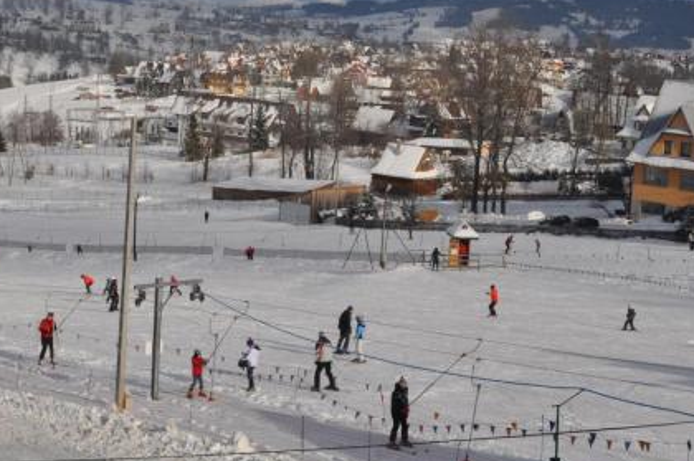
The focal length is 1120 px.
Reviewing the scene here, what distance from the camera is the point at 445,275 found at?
40.6 metres

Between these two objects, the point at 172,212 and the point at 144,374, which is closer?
the point at 144,374

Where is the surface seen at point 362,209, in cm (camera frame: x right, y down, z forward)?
(86, -120, 6250)

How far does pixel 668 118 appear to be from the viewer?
202ft

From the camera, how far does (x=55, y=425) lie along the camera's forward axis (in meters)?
20.7

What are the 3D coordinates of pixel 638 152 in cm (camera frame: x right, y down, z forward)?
(1601, -428, 6237)

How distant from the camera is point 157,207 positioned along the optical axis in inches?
2947

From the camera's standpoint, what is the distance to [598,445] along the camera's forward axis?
1999cm

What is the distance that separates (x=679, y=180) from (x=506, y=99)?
11.9m

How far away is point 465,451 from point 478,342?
10.4 meters

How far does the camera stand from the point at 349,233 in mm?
53190

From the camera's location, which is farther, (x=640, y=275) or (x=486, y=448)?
(x=640, y=275)

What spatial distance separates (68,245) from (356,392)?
32.3 m

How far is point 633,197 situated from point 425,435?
148 feet

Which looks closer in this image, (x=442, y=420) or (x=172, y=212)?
(x=442, y=420)

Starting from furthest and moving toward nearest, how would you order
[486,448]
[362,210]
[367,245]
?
[362,210] → [367,245] → [486,448]

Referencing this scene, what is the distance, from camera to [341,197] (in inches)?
2903

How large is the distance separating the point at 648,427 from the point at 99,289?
2348 centimetres

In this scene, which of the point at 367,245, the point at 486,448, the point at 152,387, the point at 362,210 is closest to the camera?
the point at 486,448

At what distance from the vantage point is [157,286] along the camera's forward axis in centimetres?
2270

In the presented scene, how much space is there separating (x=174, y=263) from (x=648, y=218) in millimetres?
27991

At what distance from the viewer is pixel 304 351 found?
28412 millimetres

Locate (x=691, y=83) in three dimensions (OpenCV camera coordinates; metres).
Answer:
(19.51, -8.36, 64.41)
